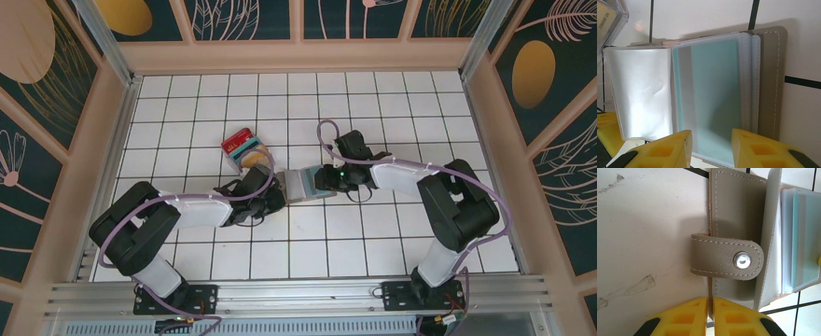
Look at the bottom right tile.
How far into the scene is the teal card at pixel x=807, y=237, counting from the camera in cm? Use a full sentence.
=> The range from the camera to the teal card at pixel x=807, y=237 is 13.2 cm.
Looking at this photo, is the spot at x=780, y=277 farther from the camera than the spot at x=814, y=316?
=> no
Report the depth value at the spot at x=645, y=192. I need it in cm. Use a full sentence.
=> From the viewpoint of this photo, the spot at x=645, y=192 is 7.0 cm away.
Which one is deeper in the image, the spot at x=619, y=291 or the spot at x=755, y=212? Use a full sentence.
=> Looking at the spot at x=755, y=212 and the spot at x=619, y=291, the one further back is the spot at x=755, y=212.
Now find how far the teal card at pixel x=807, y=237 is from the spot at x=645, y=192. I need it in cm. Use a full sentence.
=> The actual distance between the spot at x=645, y=192 and the teal card at pixel x=807, y=237 is close to 14.3 cm.
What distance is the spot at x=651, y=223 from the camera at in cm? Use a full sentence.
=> From the lens, the spot at x=651, y=223 is about 7.3 cm away.
